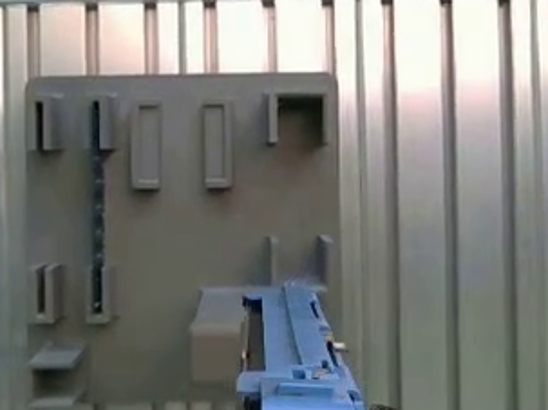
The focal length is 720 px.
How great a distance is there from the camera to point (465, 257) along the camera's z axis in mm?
488

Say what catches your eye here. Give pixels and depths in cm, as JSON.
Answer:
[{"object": "disk", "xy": [293, 356], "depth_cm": 18.0}, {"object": "grey fixture plate", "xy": [179, 239], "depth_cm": 47.0}]

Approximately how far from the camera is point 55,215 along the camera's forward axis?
468 millimetres

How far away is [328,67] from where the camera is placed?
47.8cm

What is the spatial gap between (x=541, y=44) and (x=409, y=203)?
0.140 meters

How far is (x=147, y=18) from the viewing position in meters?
0.473

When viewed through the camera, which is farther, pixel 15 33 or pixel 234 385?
pixel 15 33

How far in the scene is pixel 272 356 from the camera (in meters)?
0.182

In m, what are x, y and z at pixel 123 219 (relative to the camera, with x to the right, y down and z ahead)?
(-0.099, 0.009, 0.468)

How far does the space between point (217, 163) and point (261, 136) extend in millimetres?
34

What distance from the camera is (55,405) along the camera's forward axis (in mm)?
442

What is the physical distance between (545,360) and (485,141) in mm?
153

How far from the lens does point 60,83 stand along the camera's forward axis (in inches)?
18.16

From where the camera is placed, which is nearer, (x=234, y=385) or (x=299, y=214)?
(x=234, y=385)

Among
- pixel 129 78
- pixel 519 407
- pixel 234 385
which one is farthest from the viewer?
pixel 519 407

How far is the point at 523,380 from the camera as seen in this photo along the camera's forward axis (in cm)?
49.6

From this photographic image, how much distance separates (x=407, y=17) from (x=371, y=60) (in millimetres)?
38

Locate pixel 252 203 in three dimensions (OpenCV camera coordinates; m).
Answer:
(-0.015, -0.002, 0.470)
